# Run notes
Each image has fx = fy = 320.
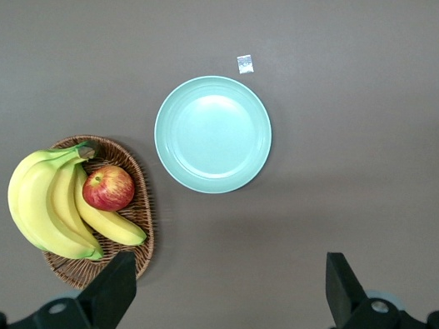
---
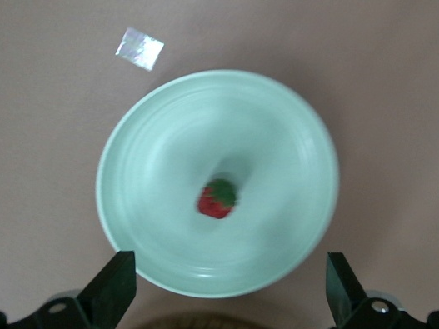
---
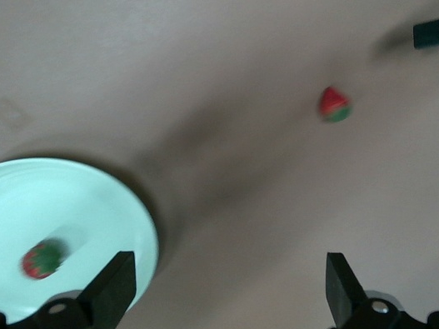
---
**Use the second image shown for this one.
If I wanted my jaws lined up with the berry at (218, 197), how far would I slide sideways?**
Roughly 1.7 cm to the left.

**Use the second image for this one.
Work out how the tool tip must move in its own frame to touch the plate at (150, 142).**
Move the gripper 7.4 cm to the left, 4.9 cm up and 10.7 cm forward.

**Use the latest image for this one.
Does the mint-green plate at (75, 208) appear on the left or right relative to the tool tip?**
For the mint-green plate at (75, 208), it's left.

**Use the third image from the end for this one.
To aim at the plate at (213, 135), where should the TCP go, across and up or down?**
Correction is 5.9 cm to the left and 3.0 cm up.

